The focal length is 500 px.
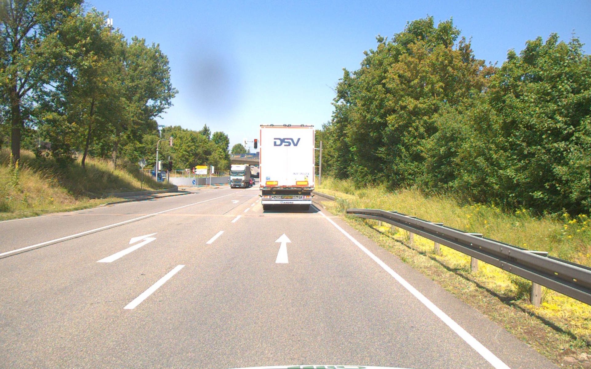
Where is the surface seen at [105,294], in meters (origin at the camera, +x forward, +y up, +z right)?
(6.53, -1.42, -2.56)

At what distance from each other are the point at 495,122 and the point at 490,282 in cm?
1118

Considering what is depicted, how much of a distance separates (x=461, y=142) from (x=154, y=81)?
34956 millimetres

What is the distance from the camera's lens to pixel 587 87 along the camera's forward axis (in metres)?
12.1

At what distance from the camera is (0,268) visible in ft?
26.7

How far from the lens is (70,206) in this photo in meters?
25.2

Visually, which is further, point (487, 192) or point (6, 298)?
point (487, 192)

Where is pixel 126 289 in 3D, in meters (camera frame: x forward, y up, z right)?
(6.84, -1.42, -2.39)

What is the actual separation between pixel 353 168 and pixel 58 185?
75.8 feet

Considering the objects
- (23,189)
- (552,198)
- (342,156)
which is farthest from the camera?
(342,156)

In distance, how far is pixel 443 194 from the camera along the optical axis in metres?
21.6

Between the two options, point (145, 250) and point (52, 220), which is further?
point (52, 220)

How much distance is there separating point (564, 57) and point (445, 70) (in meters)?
14.5

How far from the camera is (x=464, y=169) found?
1857 cm

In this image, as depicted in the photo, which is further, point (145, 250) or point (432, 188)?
point (432, 188)

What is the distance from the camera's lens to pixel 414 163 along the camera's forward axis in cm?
2726

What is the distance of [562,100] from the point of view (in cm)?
1225

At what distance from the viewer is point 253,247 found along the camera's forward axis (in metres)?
11.3

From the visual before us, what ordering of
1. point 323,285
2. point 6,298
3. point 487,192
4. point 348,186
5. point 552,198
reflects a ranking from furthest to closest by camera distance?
1. point 348,186
2. point 487,192
3. point 552,198
4. point 323,285
5. point 6,298

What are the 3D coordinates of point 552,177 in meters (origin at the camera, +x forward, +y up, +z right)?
(12.59, 0.09, 6.39)

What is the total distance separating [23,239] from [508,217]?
13122 millimetres

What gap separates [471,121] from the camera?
721 inches

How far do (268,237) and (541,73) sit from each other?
28.0ft
